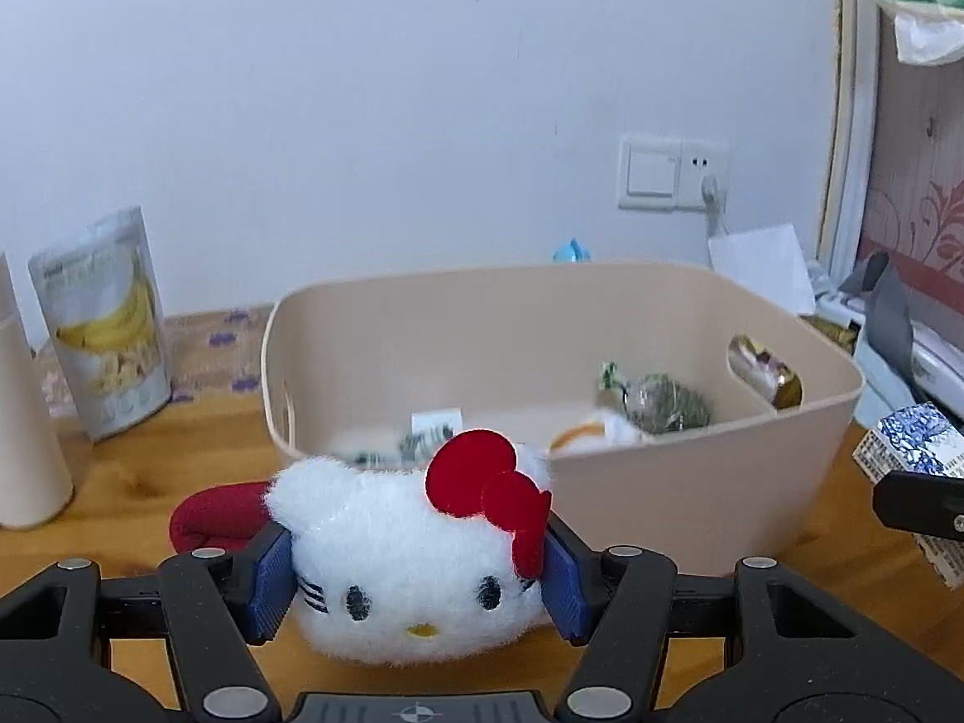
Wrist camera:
To fit around the white cat plush at <412, 567>, the fingers should spread 0.053 meters.
Measured from the camera, the farther of the blue-and-white patterned box at <913, 440> and the red bow at <472, 477> is the blue-and-white patterned box.
Between the white cat plush at <412, 567> and the beige bin at <509, 347>, the greater distance from the camera belongs to the beige bin.
The distance between the lens and the banana chip pouch at <95, 287> is 0.405 meters.
